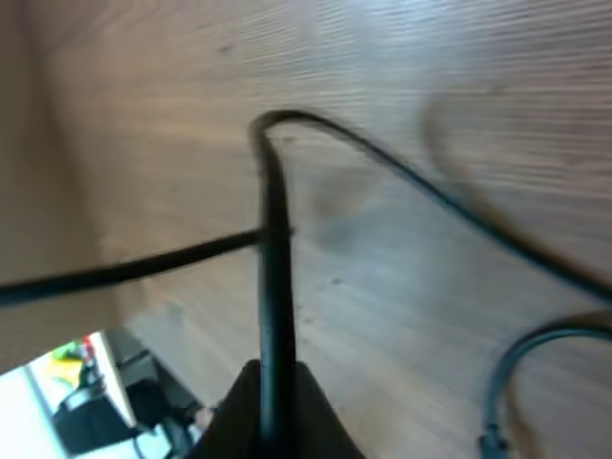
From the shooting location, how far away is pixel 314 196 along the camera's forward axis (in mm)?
265

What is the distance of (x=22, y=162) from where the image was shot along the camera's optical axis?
0.656m

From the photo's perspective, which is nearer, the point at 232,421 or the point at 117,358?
the point at 232,421

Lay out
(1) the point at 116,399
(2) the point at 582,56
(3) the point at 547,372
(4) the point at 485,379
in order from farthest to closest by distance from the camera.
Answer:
(1) the point at 116,399, (4) the point at 485,379, (3) the point at 547,372, (2) the point at 582,56

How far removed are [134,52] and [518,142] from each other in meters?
0.351

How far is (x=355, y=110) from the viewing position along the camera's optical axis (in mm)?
218

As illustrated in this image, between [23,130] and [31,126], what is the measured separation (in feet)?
0.044

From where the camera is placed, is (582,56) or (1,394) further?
(1,394)

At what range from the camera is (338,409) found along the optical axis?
1.095ft

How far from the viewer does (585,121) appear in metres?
0.148

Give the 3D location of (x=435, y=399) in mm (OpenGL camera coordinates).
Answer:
(76, -101, -249)

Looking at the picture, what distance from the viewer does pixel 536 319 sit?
0.186 m

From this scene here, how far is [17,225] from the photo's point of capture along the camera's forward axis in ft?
2.193

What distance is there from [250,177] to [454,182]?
0.162 metres

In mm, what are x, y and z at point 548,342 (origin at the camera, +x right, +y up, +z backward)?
(105, -49, -186)

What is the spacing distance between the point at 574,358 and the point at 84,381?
2489mm

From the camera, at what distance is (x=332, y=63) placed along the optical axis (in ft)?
0.712

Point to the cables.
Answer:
(274, 281)
